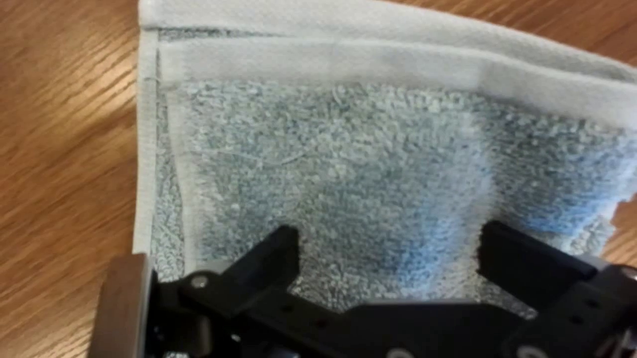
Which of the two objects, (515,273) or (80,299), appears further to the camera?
(80,299)

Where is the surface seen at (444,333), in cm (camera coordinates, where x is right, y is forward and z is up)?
(2.9, 8.4, -3.5)

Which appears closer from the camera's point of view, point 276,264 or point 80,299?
point 276,264

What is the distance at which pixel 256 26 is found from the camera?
0.13 m

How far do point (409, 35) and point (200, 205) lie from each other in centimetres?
10.2

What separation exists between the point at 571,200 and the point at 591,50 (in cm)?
5.8

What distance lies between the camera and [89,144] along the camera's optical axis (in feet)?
0.47

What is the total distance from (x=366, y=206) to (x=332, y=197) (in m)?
0.01

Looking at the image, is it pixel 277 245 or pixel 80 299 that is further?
pixel 80 299

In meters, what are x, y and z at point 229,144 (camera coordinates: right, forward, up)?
(-0.034, 0.139, 0.014)

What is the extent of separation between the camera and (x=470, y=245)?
151 mm

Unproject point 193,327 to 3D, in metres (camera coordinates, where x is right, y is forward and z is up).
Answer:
(-0.032, 0.095, -0.038)

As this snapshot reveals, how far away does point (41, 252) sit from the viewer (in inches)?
5.95

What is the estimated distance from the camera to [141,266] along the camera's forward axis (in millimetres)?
103

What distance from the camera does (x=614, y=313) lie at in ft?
0.27

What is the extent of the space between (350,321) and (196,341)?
0.04m

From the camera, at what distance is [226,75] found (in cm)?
13.5

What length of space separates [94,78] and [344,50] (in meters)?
0.10

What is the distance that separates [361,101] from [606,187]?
0.10m

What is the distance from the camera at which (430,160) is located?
5.40 inches

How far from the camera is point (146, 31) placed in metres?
0.13
